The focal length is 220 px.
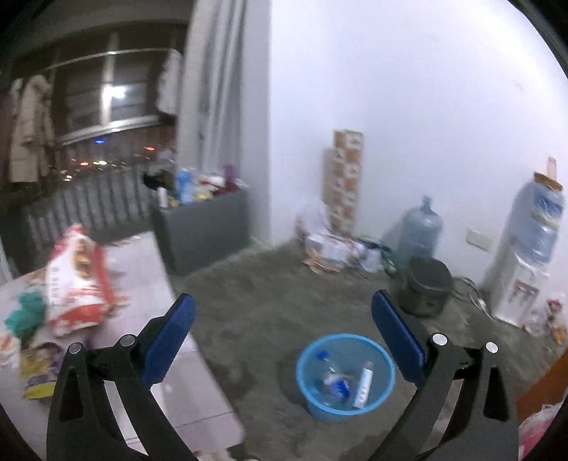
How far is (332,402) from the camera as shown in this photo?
1.577ft

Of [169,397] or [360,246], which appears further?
[360,246]

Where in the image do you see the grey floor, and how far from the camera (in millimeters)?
(266,301), 1027 millimeters

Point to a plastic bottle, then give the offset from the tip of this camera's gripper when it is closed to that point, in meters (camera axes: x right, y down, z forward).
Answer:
(332, 377), offset (0.148, 0.389, 0.408)

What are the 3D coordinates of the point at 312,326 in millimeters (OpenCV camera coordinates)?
(132, 397, 881)

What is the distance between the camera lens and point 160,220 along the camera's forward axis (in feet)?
3.497

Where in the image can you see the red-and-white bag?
(76, 280)

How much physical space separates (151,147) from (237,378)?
2.307 metres

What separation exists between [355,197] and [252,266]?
2.763 ft

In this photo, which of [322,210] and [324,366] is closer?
[324,366]

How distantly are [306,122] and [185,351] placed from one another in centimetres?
148.6

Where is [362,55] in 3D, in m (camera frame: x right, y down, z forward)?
(0.577, -1.271, 1.090)

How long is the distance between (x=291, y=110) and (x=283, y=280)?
1.048 meters

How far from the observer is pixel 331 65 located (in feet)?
4.316

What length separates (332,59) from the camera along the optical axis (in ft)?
4.207

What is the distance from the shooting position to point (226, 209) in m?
1.267

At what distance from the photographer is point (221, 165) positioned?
1499mm

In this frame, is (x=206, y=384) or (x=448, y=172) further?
(x=448, y=172)

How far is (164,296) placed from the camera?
0.345m

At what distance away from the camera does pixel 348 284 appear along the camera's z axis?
3.727 ft

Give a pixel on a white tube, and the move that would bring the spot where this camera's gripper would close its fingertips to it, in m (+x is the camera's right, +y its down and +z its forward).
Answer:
(364, 384), offset (0.221, 0.370, 0.330)
